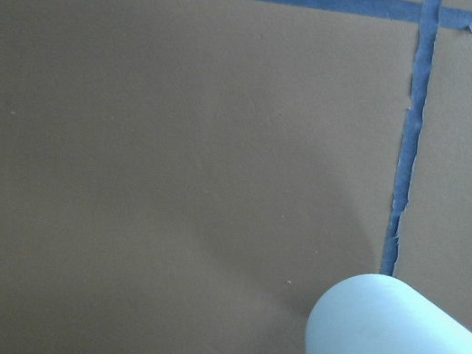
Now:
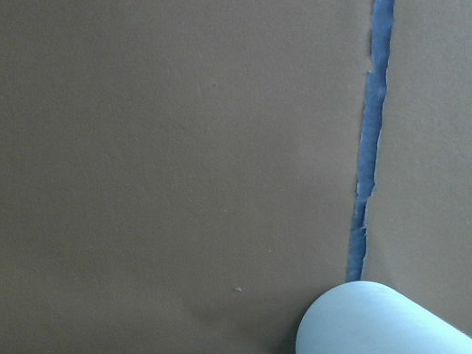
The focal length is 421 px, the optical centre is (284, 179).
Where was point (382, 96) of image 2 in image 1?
[418, 129]
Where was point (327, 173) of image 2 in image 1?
[369, 190]
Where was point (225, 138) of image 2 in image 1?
[287, 157]
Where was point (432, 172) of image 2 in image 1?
[457, 194]
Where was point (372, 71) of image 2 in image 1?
[411, 108]
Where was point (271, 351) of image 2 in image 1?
hidden
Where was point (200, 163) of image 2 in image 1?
[266, 177]
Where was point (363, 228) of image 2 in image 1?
[396, 237]
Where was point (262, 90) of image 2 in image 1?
[320, 120]
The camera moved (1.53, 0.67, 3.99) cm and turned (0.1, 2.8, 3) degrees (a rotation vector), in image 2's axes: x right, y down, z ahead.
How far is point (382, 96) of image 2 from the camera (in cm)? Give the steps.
Same point in image 1: (418, 129)
Lens distortion: small
Corrected for the turn = (418, 129) rotated by (-0.1, -2.8, -3) degrees = (393, 124)
Parallax in y = 124 − 96 = 28 px
Pixels from centre = 124 − 179 = -55 px
Depth = (focal length × move down − pixels from centre × move ahead) ÷ parallax = (421 × 0.67 − (-55) × 3.99) ÷ 28 = (282.07 − (-219.45)) ÷ 28 = 501.52 ÷ 28 = 17.9 cm
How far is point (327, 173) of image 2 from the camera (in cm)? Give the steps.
Same point in image 1: (369, 190)
Lens distortion: small
Corrected for the turn = (369, 190) rotated by (-0.1, -2.8, -3) degrees = (348, 187)
Parallax in x = 348 − 327 = 21 px
Pixels from centre = 348 − 284 = 64 px
Depth = (focal length × move right − pixels from centre × move ahead) ÷ parallax = (421 × 1.53 − 64 × 3.99) ÷ 21 = (644.13 − 255.36) ÷ 21 = 388.77 ÷ 21 = 18.5 cm
